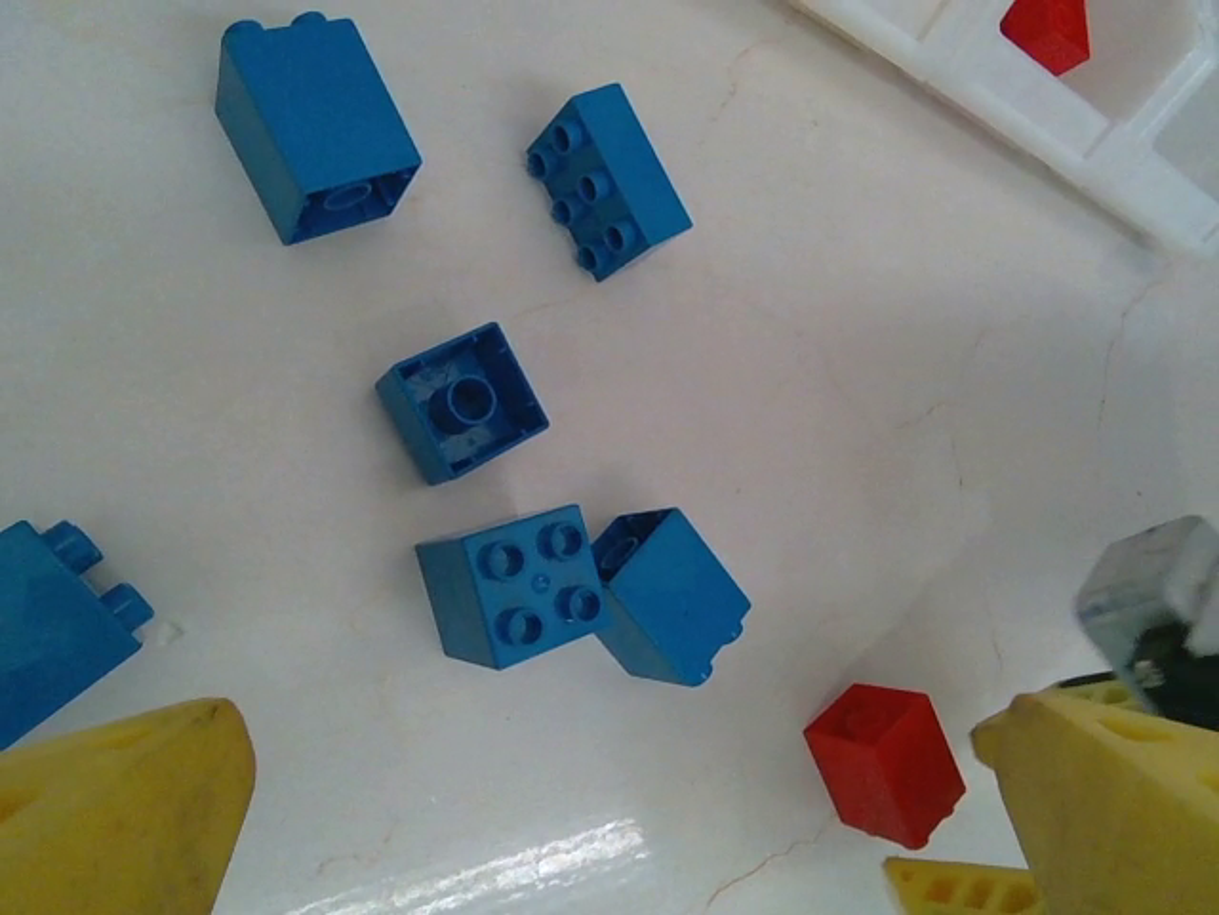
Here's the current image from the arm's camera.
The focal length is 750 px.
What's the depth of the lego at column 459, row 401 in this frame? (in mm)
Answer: 193 mm
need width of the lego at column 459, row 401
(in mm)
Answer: 35 mm
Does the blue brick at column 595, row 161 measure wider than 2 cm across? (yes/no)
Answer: yes
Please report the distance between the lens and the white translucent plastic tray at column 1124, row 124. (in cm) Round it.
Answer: 35 cm
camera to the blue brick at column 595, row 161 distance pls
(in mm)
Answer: 215 mm
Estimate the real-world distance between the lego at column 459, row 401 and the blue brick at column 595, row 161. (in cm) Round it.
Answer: 8 cm
